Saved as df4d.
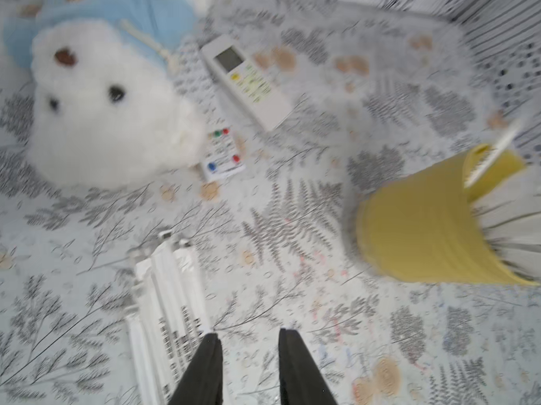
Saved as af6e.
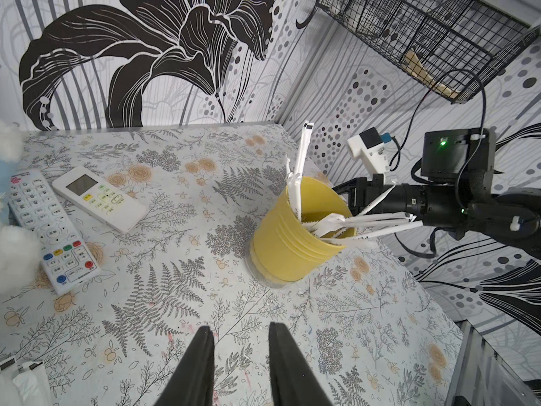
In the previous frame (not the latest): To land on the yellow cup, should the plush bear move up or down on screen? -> down
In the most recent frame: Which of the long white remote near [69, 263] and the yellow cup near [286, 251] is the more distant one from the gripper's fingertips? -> long white remote
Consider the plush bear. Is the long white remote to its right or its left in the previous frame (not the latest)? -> right
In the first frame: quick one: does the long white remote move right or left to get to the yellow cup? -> right
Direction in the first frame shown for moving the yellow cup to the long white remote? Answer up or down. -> up
